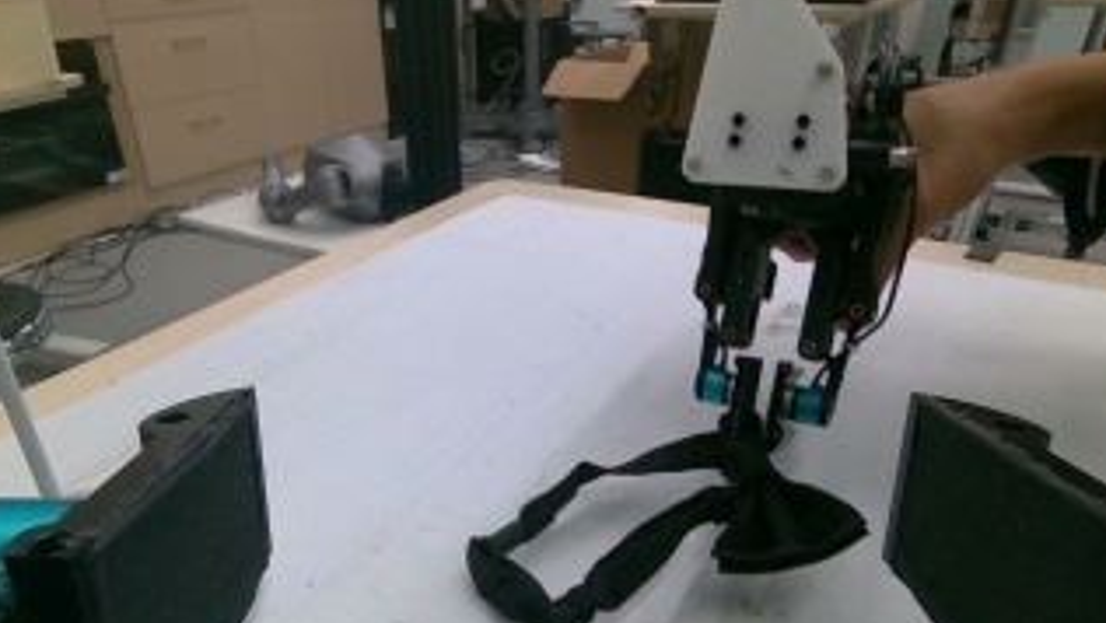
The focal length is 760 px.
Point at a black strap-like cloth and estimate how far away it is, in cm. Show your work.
Pixel: (792, 523)
Edges: (476, 588), (790, 481)
Span in the image = √((790 − 476)² + (588 − 481)²) = 332 px
Real span ≈ 12.3 cm
Depth = focal length × real span ÷ span in the image = 760 × 12.3 ÷ 332 = 28.2 cm
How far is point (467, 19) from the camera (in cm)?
356.5
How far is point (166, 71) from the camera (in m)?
2.579
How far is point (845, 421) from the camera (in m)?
0.358
